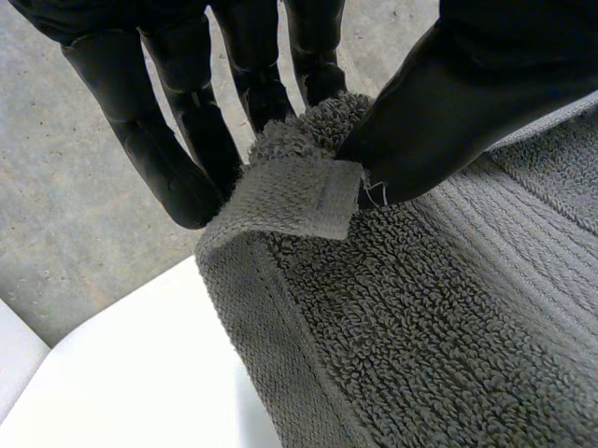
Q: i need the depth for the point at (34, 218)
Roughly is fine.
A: 465mm, roughly.
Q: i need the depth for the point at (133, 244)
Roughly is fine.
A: 506mm, roughly.
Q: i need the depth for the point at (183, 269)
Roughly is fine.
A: 502mm, roughly.
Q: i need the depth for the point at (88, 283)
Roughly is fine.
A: 501mm, roughly.
